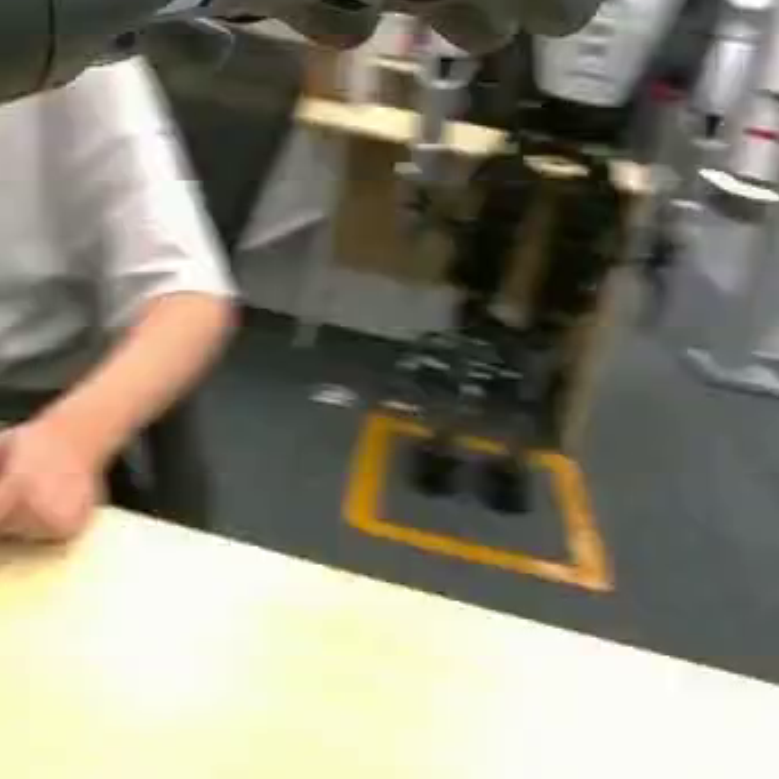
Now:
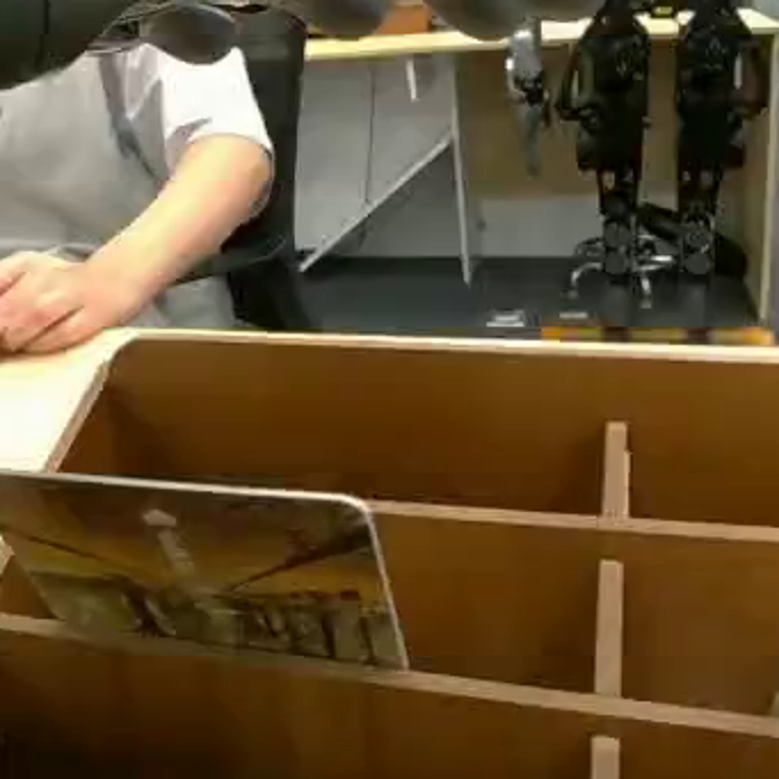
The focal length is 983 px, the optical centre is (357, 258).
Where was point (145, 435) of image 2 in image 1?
out of view
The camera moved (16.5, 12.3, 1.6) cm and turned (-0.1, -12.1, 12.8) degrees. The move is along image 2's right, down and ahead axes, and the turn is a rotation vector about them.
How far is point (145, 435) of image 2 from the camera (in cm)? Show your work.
Match in image 1: out of view, so can't triangulate
Depth ≈ 17.2 cm
